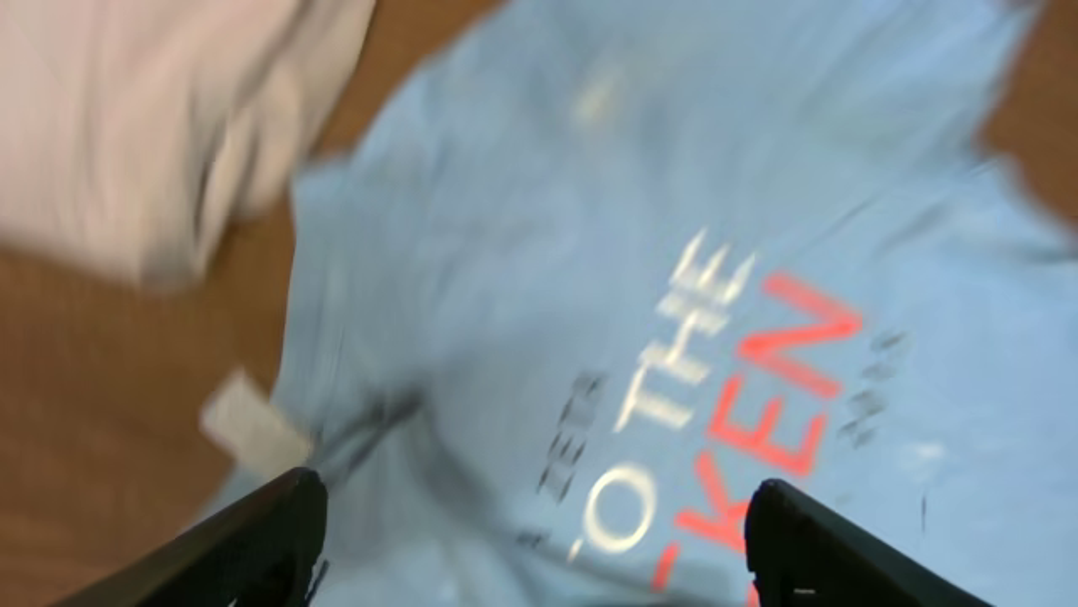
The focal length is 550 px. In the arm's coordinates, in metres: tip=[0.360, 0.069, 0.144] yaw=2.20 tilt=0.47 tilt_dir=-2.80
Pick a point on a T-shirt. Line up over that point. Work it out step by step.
T-shirt: pixel (671, 238)
Going straight down, the gripper lands at: (490, 376)
Gap right in the picture ≈ 0.085 m
Gap up in the picture ≈ 0.064 m
Picture right, in the arm's axes = (cos(yaw), sin(yaw)) = (cos(2.20), sin(2.20)) = (-0.589, 0.808)
Picture up, in the arm's axes = (-sin(yaw), cos(yaw)) = (-0.808, -0.589)
Move = gap right × picture right + gap up × picture up = 0.085 × (-0.589, 0.808) + 0.064 × (-0.808, -0.589) = (-0.102, 0.031) m
New position = tip + move = (0.360, 0.069) + (-0.102, 0.031) = (0.258, 0.100) m
Distance to move = √((-0.102)² + 0.031²) = 0.107 m
Already lined up (within 0.02 m)? 0.107 ≥ 0.02, so no
